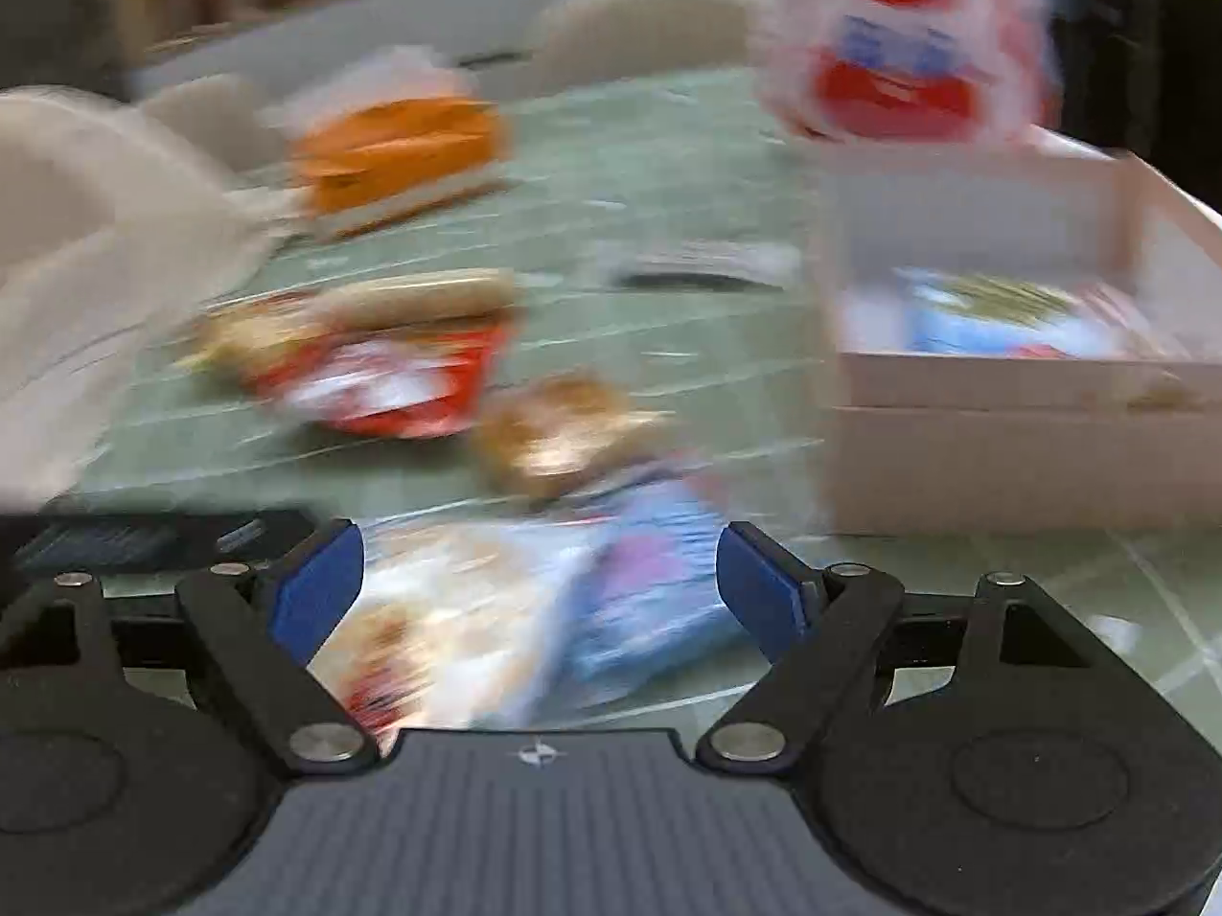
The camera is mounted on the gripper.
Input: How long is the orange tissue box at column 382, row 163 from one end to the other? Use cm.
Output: 15.5 centimeters
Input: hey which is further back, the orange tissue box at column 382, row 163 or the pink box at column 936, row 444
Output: the orange tissue box
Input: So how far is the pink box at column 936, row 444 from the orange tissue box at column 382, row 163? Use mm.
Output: 426 millimeters
